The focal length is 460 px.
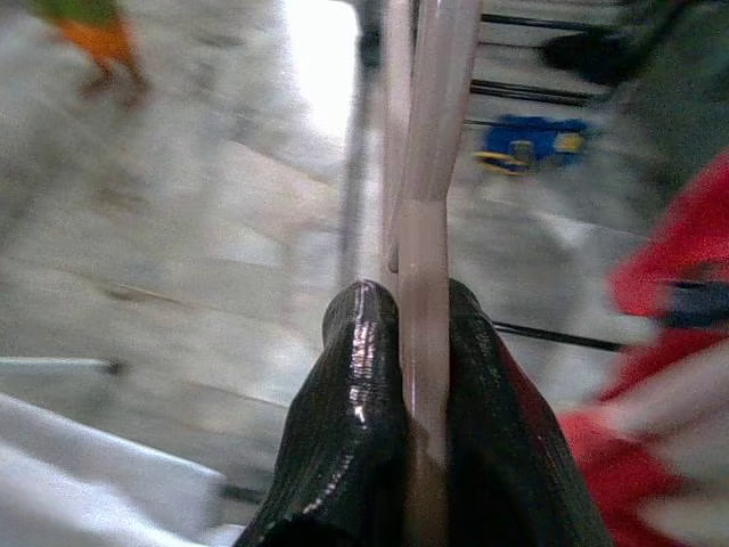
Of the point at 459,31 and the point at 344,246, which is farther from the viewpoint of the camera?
the point at 344,246

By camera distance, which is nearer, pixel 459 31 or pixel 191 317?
pixel 459 31

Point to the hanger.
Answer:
(427, 171)

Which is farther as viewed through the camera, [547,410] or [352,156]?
[352,156]

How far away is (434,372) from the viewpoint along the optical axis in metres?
0.064

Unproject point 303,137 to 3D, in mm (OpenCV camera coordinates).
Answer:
(-144, -319, 1114)

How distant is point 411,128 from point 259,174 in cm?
101.6

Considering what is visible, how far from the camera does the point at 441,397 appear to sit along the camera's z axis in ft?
0.209

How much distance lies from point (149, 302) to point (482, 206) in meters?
0.683

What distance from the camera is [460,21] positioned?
0.064 m

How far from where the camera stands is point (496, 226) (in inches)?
36.65

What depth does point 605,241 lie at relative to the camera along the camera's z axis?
0.903 meters

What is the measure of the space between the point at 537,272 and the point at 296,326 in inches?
18.08

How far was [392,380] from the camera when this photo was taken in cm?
6.3

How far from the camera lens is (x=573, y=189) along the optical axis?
0.986m

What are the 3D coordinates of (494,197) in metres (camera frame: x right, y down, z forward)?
(0.280, -0.152, 0.977)

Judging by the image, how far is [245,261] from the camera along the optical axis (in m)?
0.901

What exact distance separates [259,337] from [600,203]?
744 millimetres
